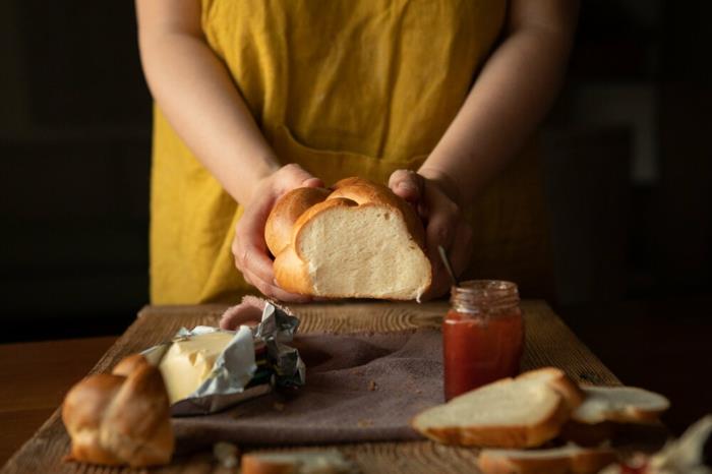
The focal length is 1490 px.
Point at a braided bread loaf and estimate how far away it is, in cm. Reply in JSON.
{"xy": [348, 243], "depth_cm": 127.0}
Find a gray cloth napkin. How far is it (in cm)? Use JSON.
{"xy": [336, 394], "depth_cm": 122.6}
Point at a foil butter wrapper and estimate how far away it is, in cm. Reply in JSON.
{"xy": [241, 363], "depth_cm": 119.0}
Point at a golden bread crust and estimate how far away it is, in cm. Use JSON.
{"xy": [120, 416], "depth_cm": 108.1}
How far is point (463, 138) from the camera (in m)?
1.47
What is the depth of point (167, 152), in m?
1.68
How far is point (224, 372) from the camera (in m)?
1.17
